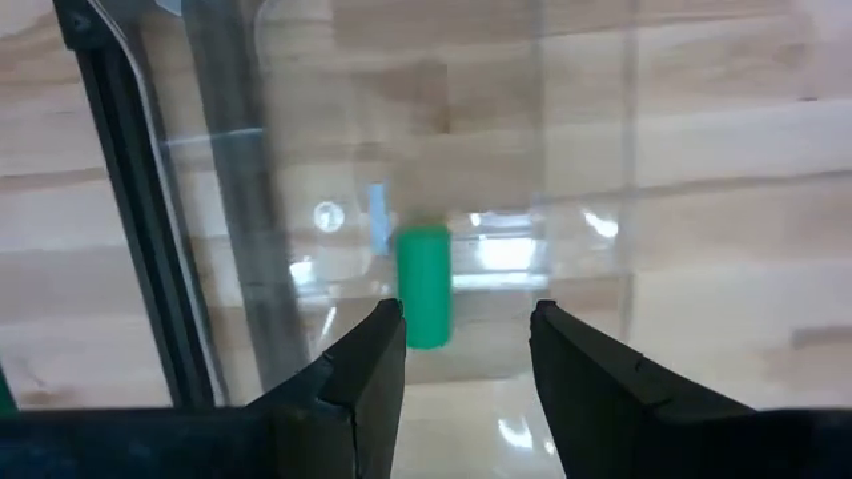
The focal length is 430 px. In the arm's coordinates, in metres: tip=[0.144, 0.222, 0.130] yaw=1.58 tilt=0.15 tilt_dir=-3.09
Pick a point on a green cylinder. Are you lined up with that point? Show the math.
Green cylinder: pixel (424, 264)
Where the gripper would land: (451, 237)
Error right in the picture ≈ -0.015 m
Error up in the picture ≈ -0.011 m
Picture right, in the arm's axes = (cos(yaw), sin(yaw)) = (cos(1.58), sin(1.58)) = (-0.009, 1.000)
Picture up, in the arm's axes = (-sin(yaw), cos(yaw)) = (-1.000, -0.009)
Move = error right × picture right + error up × picture up = -0.015 × (-0.009, 1.000) + (-0.011) × (-1.000, -0.009) = (0.011, -0.015) m
Target = tip + move = (0.144, 0.222) + (0.011, -0.015) = (0.155, 0.207) m
Distance to move = √(0.011² + (-0.015)²) = 0.019 m
Lined up (within 0.02 m)? 0.019 < 0.02, so yes
